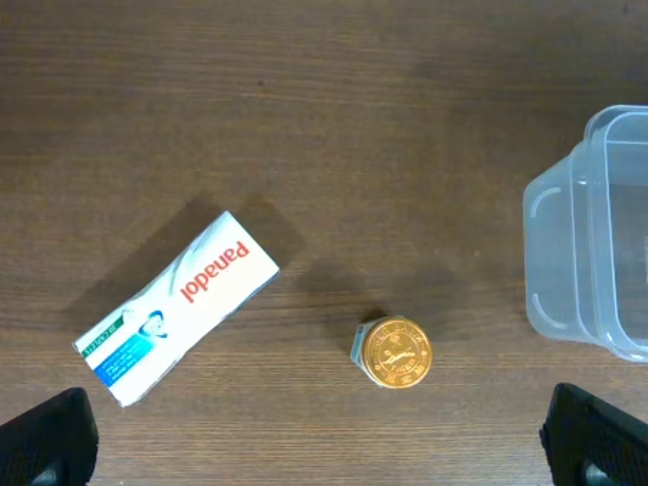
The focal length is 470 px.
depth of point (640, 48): 37 cm.
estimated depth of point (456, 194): 34 cm.
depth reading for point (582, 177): 25 cm.
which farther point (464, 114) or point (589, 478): Point (464, 114).
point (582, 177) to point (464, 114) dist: 12 cm.
